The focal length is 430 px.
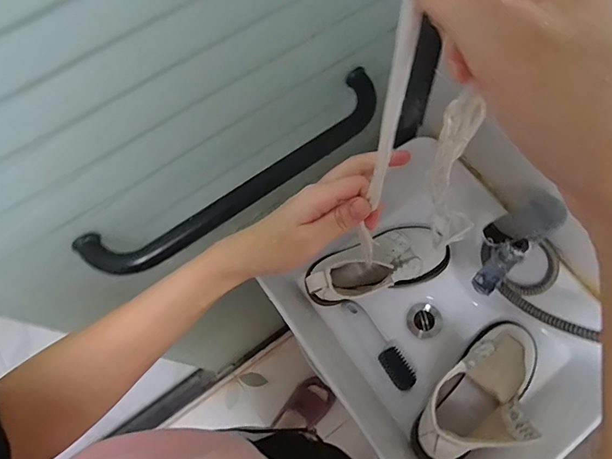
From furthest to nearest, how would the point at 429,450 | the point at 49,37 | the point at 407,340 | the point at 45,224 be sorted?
the point at 407,340 → the point at 429,450 → the point at 45,224 → the point at 49,37

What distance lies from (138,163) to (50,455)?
25.1 centimetres

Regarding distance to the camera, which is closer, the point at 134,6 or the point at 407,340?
the point at 134,6

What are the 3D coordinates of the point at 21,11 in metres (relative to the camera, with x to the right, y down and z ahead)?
(-0.170, -0.131, 0.273)

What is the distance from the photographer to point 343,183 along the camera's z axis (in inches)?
12.58

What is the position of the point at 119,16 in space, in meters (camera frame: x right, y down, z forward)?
(-0.129, -0.148, 0.310)

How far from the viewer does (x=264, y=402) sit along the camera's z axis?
1337mm

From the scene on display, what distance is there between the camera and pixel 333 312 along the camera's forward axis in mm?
715

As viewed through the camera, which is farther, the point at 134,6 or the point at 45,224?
the point at 45,224

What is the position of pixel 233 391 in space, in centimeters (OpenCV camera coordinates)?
(-21.5, 48.8, 131.9)

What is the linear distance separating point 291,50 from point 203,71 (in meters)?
0.09

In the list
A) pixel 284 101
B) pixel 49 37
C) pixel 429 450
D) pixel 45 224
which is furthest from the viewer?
pixel 429 450

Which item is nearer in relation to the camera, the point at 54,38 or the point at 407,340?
the point at 54,38

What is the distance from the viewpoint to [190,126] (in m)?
0.43

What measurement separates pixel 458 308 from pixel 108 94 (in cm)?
59.5

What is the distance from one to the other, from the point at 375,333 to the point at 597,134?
2.061 feet

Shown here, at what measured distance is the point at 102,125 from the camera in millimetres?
373

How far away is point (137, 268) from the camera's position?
1.506 ft

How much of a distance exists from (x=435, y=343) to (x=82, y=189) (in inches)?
21.23

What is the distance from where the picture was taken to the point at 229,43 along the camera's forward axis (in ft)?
1.26

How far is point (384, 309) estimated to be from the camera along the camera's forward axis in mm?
712

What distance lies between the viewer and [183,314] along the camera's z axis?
335 mm

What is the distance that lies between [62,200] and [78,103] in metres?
0.11
